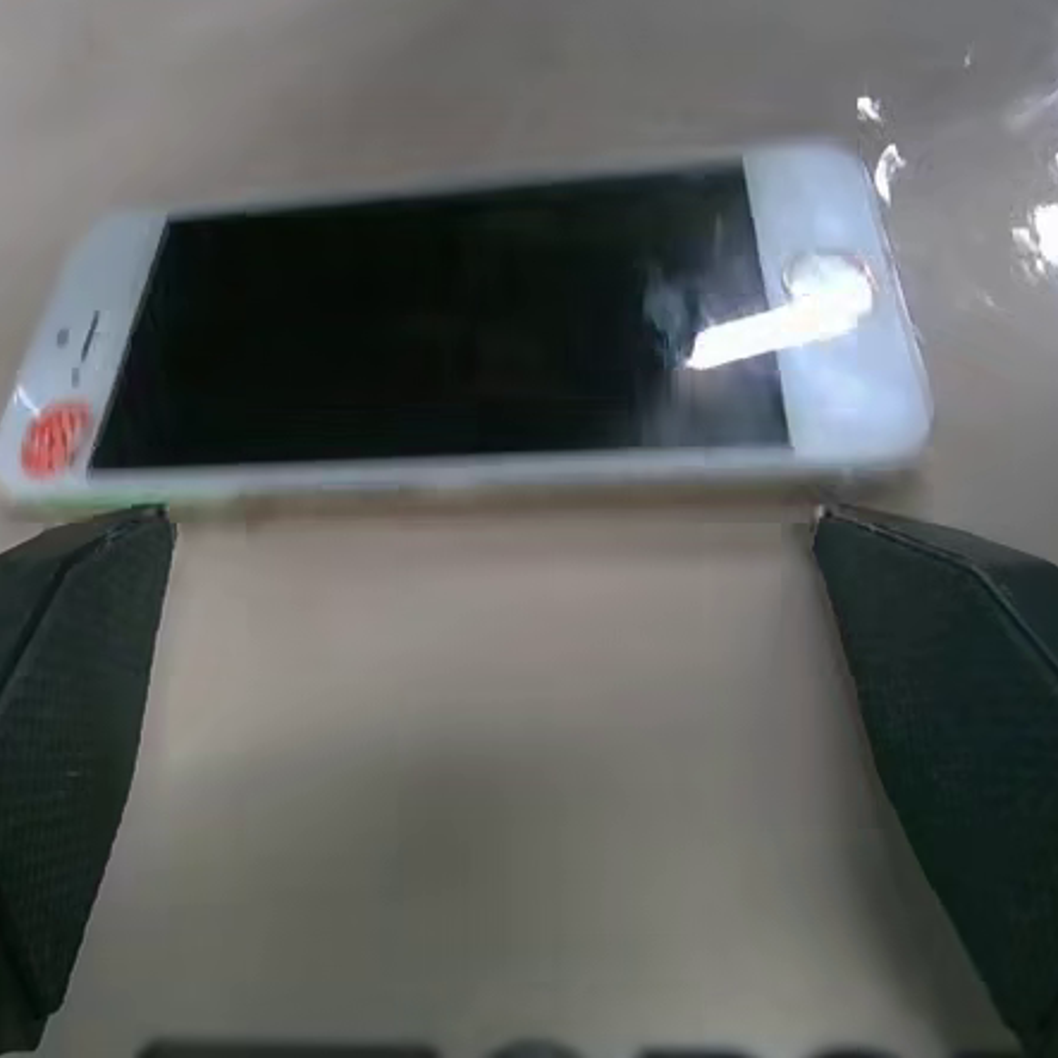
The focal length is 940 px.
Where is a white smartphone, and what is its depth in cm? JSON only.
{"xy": [693, 318], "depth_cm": 11.5}
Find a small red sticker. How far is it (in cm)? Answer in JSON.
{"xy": [56, 435], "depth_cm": 12.6}
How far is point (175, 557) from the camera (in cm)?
11.5
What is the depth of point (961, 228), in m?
0.12
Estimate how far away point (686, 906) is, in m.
0.08
